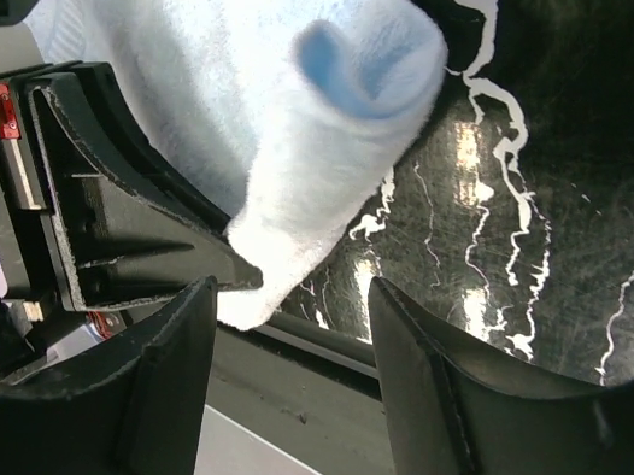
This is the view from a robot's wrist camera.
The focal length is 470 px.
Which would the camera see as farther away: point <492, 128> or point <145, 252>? point <145, 252>
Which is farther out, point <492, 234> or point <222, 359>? point <222, 359>
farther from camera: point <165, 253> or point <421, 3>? point <165, 253>
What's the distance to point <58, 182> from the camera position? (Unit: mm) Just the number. 177
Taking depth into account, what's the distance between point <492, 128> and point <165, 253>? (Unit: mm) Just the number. 137
